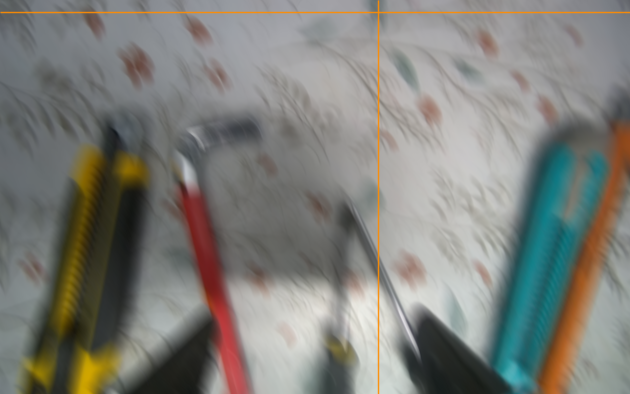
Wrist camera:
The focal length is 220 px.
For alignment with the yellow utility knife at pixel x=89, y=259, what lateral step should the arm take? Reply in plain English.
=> My estimate is 12.1cm left.
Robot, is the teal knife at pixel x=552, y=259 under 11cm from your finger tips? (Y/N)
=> N
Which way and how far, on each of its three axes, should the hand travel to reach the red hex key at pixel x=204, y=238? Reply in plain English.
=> Estimate: 6.0cm left, 1.3cm up and 4.0cm forward.
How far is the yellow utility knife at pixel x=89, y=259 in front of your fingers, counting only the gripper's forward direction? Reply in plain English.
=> Estimated 3.3cm.
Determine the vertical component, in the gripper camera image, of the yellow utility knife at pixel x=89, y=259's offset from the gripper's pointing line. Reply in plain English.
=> Shift 0.6cm up to line up.
